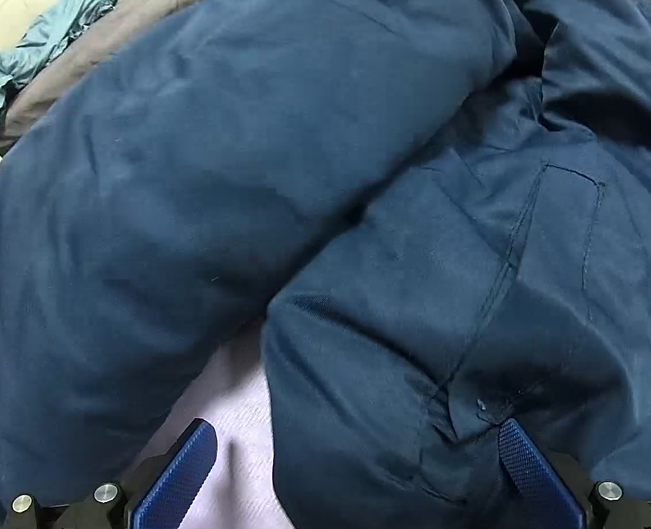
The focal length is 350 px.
- Which sits in front relative to the camera, the spot at pixel (75,398) or the spot at pixel (256,389)?
= spot at pixel (75,398)
- Work out how far the spot at pixel (553,70) is from the camera's viewpoint. Give it in millimeters. A rough figure will do. Number only.
= 141
- How far from the camera would you say the spot at pixel (152,382) is? Give it in millimeters. A rough figure will do. Number only.
= 99
- How far is the spot at pixel (553,70) to the spot at pixel (84,285)? Give it in millimeters. A rough figure will do. Number only.
= 230
- Does the spot at pixel (371,142) sit beyond the 200 mm mark from the camera? Return a boolean.
= false
- How far away from the viewer does the spot at pixel (84,285) sit? Give it in millimeters. A rough figure will do. Number only.
= 90
- Tell me the distance between the camera and the spot at pixel (476,494). Give it in millimeters. A rough figure will do. Number only.
= 81
